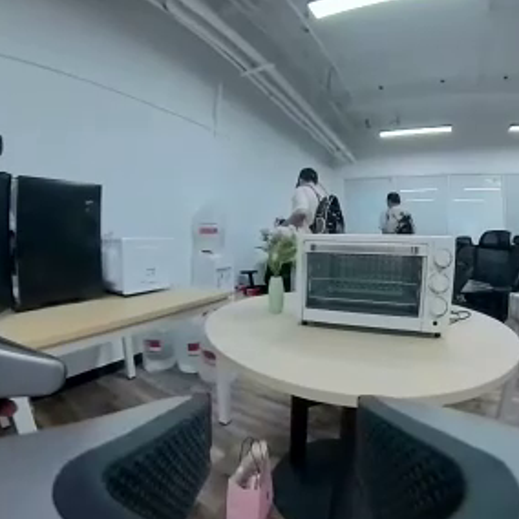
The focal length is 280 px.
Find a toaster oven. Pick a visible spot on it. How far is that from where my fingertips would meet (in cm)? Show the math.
Where the fingertips would meet: pixel (262, 388), depth ≈ 10.7 cm
Toaster oven: pixel (373, 284), depth ≈ 78.3 cm
Forward = object depth - fingertip depth = 78.3 - 10.7 = 67.6 cm
Right of the fingertips ≈ 27.9 cm
Down from the fingertips ≈ 2.5 cm
Distance = √(forward² + right² + down²) = √(67.6² + 27.9² + 2.5²) = 73.2 cm
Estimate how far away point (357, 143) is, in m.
5.950
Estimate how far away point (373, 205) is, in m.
5.786
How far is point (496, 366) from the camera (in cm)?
52.2
